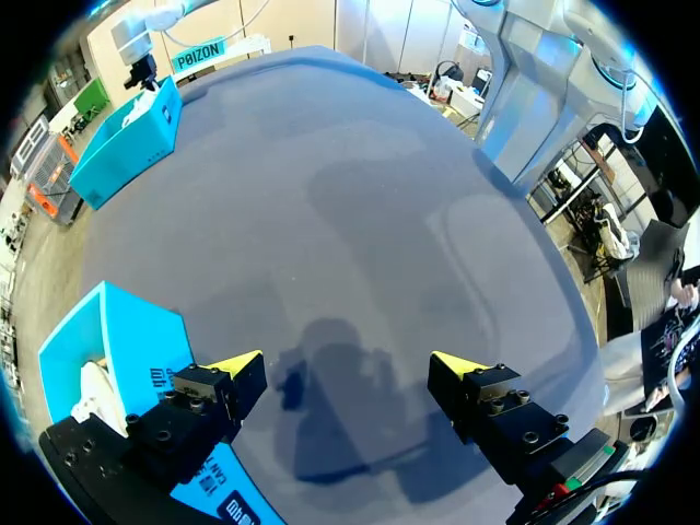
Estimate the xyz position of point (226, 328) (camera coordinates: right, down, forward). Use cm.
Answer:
(-15.0, 7.5, 25.2)

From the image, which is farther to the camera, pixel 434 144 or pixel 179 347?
pixel 434 144

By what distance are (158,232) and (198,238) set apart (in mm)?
105

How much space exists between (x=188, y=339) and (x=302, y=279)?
0.178 metres

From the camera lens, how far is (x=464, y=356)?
0.826 ft

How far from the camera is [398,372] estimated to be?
0.244 meters

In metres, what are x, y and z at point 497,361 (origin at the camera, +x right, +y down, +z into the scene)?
(0.202, 0.127, 0.248)

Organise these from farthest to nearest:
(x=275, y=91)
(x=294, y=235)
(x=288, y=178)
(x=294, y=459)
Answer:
(x=275, y=91), (x=288, y=178), (x=294, y=235), (x=294, y=459)

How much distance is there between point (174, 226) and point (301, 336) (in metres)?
0.284

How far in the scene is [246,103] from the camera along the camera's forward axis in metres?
0.454

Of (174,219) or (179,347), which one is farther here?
(174,219)

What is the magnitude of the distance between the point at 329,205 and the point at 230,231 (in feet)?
0.497

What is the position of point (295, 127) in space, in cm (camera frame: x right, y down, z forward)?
(-10.6, -28.6, 40.1)

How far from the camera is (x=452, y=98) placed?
69.83 inches

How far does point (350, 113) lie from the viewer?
0.428 metres

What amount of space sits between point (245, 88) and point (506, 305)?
849mm

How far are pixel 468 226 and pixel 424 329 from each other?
0.180m

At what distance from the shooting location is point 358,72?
542 mm

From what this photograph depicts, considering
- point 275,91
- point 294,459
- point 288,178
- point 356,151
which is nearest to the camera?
point 294,459

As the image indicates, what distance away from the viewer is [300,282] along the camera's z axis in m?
0.280

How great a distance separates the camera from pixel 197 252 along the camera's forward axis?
0.288m

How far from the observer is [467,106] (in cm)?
167.5
